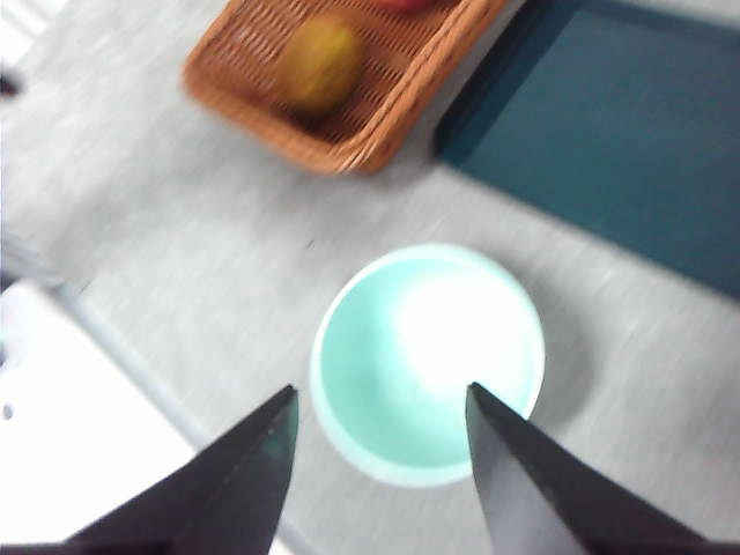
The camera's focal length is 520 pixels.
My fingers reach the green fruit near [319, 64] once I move 4.1 centimeters left, 7.8 centimeters up and 28.6 centimeters forward.
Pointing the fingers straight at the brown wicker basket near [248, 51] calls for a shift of 10.6 centimeters left and 8.8 centimeters up.
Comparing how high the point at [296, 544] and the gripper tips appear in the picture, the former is lower.
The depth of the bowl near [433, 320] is 32.7 centimeters.
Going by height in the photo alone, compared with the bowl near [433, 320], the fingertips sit lower.
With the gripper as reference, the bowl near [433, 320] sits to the right.
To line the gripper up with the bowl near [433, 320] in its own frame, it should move 3.3 centimeters right and 7.3 centimeters down.
